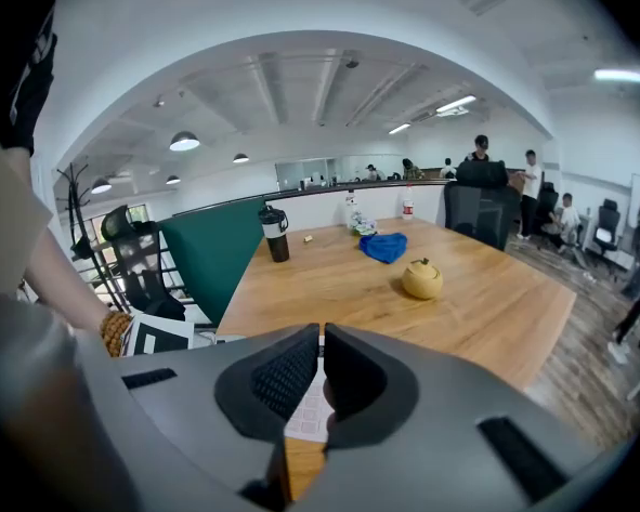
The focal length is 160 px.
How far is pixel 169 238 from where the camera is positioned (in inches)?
32.61

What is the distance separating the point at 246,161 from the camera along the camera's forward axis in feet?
16.073

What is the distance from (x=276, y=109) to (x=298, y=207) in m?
4.968

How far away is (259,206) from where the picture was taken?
3.009 ft

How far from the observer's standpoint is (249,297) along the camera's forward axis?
0.441 meters

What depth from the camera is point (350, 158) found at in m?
5.330

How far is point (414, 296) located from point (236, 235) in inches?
38.13

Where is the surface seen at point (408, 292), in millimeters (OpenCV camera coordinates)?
(219, 93, 375)

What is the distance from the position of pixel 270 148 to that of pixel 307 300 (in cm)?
606.3

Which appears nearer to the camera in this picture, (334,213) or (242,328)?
(242,328)

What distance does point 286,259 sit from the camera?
622 mm

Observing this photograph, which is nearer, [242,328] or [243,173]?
[242,328]

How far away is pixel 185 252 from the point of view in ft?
2.918

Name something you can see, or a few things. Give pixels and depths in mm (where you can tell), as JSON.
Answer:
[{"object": "dark coffee cup", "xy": [273, 234], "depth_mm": 557}, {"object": "blue cloth", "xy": [384, 247], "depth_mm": 590}, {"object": "calculator", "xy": [305, 414]}]

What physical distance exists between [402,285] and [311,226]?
667 mm

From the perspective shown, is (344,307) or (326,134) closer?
(344,307)

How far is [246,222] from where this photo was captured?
3.061ft

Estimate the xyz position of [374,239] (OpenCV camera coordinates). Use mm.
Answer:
(217, -64, 636)
